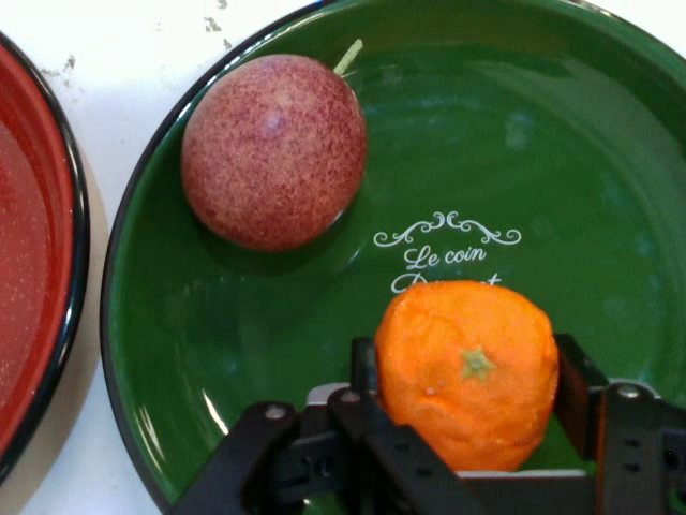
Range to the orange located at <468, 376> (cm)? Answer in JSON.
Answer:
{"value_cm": 16.1}
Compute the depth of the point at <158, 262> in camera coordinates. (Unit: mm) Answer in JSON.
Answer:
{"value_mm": 228}
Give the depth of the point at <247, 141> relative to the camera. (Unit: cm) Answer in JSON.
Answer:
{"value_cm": 19.8}
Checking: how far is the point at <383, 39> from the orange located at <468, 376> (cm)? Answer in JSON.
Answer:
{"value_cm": 14.3}
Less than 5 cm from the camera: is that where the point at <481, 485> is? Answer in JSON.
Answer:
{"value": false}
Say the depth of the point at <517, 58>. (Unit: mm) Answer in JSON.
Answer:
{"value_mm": 244}
